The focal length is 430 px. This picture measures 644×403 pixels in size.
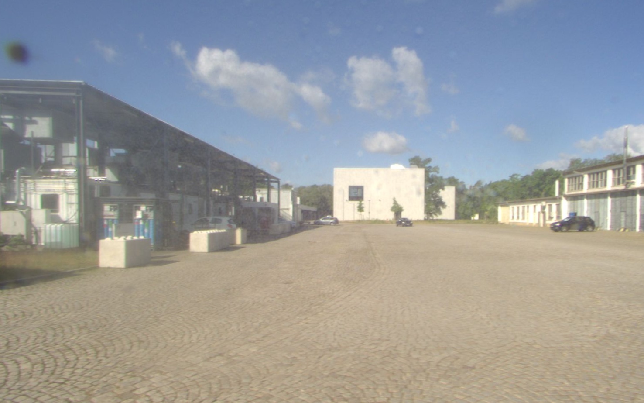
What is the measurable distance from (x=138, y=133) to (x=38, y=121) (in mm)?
11365

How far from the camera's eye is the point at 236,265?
14024 mm

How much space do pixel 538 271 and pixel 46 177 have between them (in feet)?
71.2

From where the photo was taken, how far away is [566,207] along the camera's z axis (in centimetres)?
5690

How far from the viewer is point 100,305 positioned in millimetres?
7673

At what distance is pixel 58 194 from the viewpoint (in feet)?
72.0

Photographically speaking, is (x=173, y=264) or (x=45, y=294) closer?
(x=45, y=294)

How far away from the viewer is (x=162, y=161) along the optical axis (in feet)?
87.8

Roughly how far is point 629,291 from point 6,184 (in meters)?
23.3

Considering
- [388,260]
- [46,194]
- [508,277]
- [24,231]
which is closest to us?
[508,277]

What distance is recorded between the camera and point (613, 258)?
15.3 meters

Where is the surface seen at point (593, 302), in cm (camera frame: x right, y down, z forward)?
(482, 171, 729)

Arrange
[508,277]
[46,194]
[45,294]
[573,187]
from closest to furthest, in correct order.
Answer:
[45,294]
[508,277]
[46,194]
[573,187]

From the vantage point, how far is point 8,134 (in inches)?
768

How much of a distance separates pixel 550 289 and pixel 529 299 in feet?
5.18

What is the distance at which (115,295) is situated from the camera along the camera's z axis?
28.3 feet

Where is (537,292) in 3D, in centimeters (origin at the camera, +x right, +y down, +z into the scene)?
(439, 179, 844)

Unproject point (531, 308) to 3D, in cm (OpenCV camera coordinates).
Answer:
(352, 171, 695)

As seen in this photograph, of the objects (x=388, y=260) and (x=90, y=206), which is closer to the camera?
(x=388, y=260)

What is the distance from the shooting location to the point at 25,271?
11.1 meters

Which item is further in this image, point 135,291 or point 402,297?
point 135,291

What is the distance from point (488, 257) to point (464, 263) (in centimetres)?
259

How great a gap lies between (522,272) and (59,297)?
11130 millimetres
